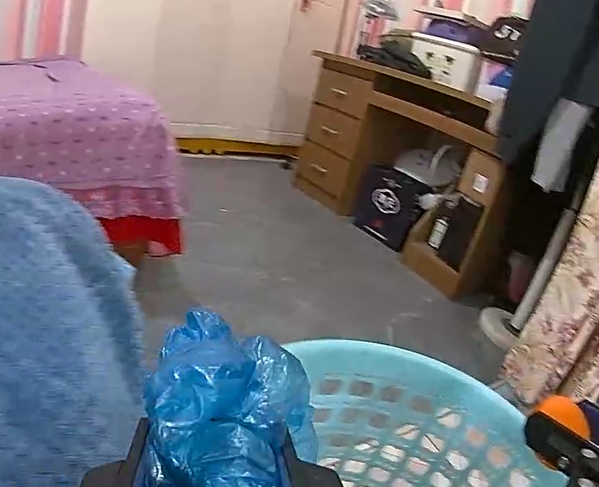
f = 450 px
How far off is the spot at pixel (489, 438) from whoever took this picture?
It's about 26.3 centimeters away.
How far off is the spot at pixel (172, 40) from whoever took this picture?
It's about 216.7 centimeters away.
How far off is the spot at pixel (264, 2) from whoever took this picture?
It's about 235.4 centimeters away.
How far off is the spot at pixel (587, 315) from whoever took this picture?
It's about 94.7 centimeters away.
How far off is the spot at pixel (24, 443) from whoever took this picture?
It's about 14.5 centimeters away.
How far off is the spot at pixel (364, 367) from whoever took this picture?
It's about 28.0 centimeters away.
